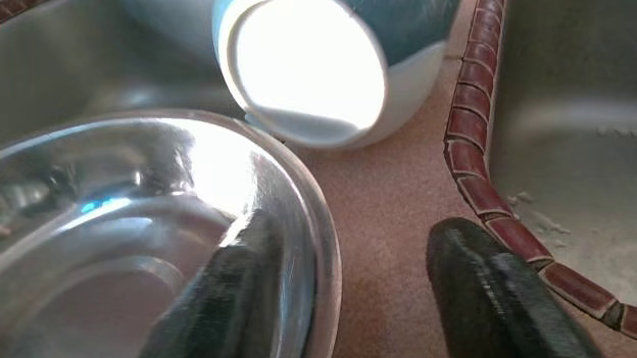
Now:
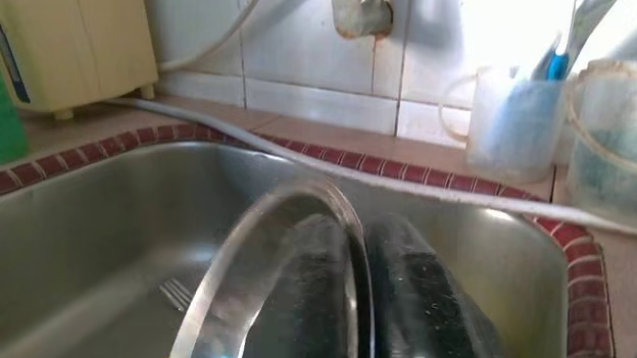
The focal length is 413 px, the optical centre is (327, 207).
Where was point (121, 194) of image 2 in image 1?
[42, 51]
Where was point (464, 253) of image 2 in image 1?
hidden
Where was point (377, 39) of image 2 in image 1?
out of view
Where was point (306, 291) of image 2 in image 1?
on the gripper
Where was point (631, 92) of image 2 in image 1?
out of view
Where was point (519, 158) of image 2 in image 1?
out of view
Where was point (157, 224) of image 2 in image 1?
[88, 76]
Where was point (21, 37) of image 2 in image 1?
out of view
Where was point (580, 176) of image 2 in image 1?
out of view
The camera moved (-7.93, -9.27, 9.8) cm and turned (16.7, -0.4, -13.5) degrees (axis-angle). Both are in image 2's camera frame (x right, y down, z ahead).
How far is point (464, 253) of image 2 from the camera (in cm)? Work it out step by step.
Same point in image 1: hidden, so can't triangulate
Estimated depth: about 32.4 cm
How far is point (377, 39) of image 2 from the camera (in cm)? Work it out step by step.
Same point in image 1: out of view, so can't triangulate
Estimated depth: about 38.8 cm
